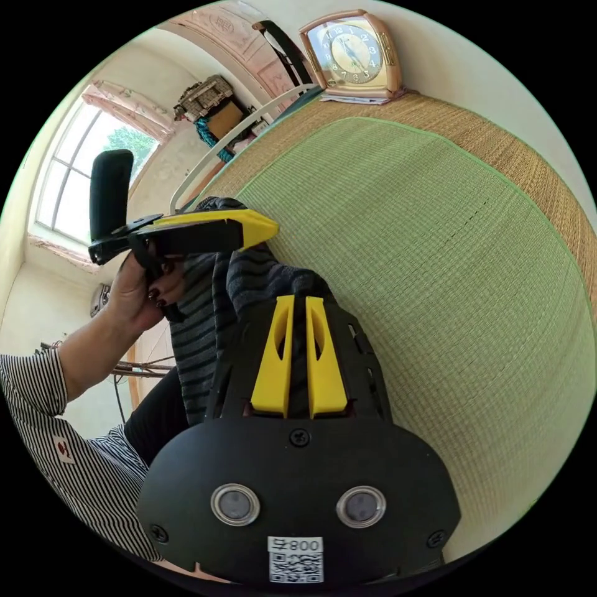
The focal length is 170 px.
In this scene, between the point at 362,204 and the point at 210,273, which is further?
the point at 210,273

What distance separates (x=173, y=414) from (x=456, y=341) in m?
0.543

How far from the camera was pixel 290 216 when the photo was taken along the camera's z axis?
29.1 centimetres

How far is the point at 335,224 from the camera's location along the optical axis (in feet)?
0.795

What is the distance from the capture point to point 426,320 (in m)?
0.160

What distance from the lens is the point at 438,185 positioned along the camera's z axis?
172 millimetres

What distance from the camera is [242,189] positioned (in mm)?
407

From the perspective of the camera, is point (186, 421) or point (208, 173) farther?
point (208, 173)

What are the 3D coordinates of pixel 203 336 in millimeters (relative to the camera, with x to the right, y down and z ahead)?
(-178, 58, 282)

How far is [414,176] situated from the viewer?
19.3 centimetres

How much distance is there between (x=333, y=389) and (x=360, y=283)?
0.165 m

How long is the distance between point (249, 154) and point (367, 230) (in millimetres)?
583

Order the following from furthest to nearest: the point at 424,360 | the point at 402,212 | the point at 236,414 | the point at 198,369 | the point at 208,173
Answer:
the point at 208,173 → the point at 198,369 → the point at 402,212 → the point at 424,360 → the point at 236,414

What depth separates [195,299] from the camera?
312 mm

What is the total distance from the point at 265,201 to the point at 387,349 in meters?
0.361

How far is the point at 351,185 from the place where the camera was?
0.246 metres

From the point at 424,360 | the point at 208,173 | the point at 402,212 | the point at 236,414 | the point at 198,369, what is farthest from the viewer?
the point at 208,173

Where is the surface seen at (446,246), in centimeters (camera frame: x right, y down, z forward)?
(17.3, -6.9, 16.0)

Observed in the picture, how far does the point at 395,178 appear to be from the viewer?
20.9cm

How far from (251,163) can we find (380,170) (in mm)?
431

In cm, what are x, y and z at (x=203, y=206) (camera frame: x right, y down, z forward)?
(-24.6, -24.2, 35.4)

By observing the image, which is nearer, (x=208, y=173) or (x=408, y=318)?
(x=408, y=318)

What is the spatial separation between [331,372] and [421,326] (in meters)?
0.147
